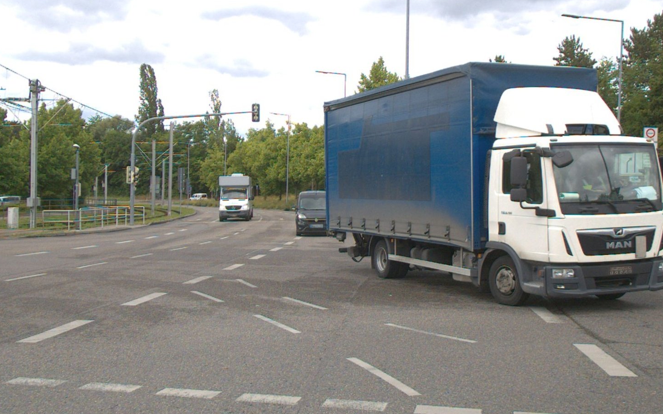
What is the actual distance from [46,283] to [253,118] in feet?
91.9

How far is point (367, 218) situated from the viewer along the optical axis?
50.7 feet

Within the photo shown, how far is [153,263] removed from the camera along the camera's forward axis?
19.0 metres

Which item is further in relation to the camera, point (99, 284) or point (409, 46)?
point (409, 46)

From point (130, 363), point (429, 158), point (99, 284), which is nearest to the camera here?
point (130, 363)

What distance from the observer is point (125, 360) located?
24.0 feet

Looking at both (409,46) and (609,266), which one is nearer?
(609,266)

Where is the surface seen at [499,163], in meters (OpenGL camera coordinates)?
(2.45, 0.60, -10.78)

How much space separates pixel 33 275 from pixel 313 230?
660 inches

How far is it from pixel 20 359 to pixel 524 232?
696cm

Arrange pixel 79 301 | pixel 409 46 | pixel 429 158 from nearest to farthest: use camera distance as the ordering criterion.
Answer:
1. pixel 79 301
2. pixel 429 158
3. pixel 409 46

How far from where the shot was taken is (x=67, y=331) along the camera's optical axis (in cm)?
894

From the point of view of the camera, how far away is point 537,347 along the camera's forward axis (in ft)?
26.1

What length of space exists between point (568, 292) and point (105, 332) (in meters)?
6.41

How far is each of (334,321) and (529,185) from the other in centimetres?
344

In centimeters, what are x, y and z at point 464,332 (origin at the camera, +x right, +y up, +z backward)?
(160, -144, -891)

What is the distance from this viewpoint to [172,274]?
16.2 metres

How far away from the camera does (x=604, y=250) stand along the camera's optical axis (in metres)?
11.1

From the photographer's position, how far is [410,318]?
32.7 feet

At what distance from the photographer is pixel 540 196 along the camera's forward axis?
10.7 meters

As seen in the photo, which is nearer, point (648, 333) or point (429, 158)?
point (648, 333)

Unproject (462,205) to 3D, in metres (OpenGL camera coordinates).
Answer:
(2.14, 0.02, -12.16)

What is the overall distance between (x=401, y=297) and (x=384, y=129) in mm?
3664
